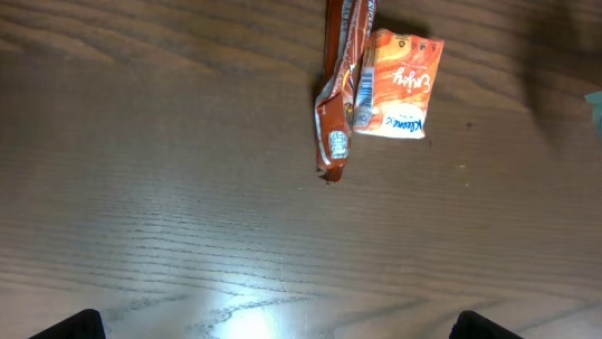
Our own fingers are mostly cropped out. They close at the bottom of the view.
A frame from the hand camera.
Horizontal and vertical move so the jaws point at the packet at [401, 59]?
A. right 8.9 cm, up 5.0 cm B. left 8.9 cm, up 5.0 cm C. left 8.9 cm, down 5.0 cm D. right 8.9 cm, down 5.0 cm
A
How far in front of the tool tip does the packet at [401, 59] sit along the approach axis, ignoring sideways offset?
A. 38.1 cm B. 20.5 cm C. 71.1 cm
B
